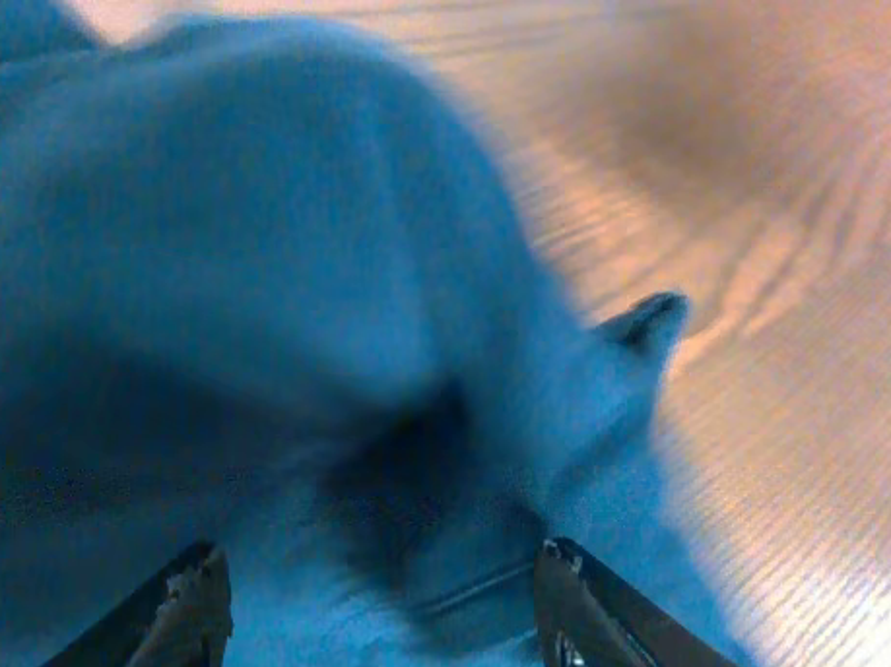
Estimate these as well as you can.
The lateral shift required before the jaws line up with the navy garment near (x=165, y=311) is 7.2 cm to the left.
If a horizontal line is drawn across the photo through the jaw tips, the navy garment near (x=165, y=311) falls above it.
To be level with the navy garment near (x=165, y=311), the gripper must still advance 12.4 cm.
